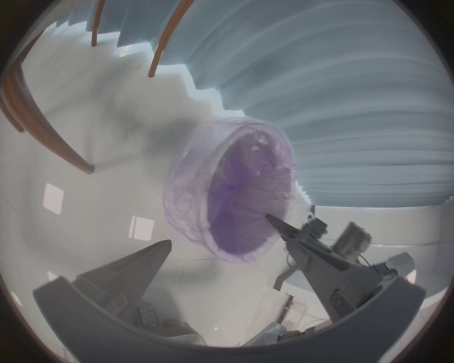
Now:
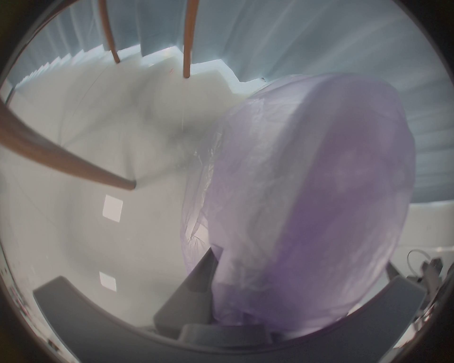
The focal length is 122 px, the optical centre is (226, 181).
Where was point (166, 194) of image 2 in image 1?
[119, 180]
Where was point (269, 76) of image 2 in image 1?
[222, 88]
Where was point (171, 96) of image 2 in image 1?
[134, 92]
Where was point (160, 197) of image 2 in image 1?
[114, 182]
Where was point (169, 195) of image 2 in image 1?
[122, 181]
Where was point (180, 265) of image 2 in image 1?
[130, 244]
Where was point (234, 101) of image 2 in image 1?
[188, 105]
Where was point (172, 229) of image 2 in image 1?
[124, 211]
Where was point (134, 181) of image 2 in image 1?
[93, 166]
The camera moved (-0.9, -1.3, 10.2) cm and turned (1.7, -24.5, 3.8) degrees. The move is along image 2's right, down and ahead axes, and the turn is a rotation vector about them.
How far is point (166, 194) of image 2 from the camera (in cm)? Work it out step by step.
In image 1: (119, 180)
Lens distortion: too large to triangulate
Depth ≈ 32.4 cm
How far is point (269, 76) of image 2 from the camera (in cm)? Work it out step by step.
In image 1: (222, 88)
Lens distortion: too large to triangulate
Depth ≈ 39.5 cm
